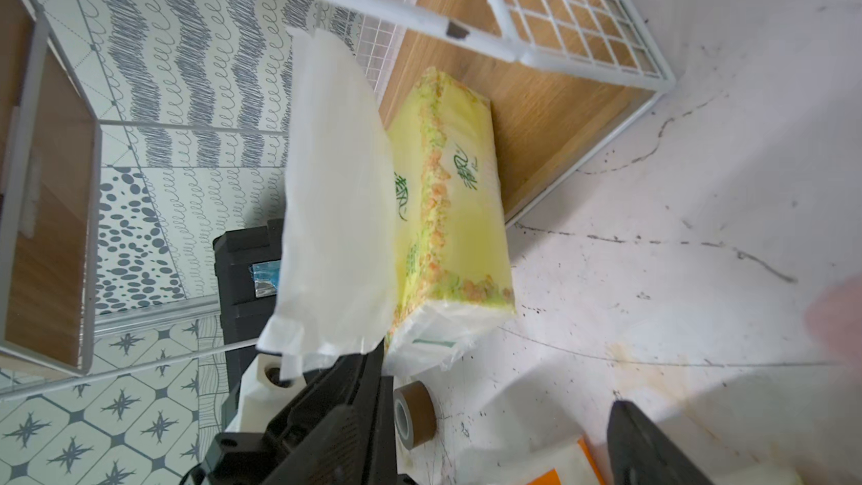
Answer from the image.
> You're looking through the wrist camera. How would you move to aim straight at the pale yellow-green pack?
Left by 12 mm and up by 19 mm
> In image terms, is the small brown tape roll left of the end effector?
Yes
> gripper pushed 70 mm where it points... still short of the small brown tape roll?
Yes
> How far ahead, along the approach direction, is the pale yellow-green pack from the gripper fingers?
Around 60 mm
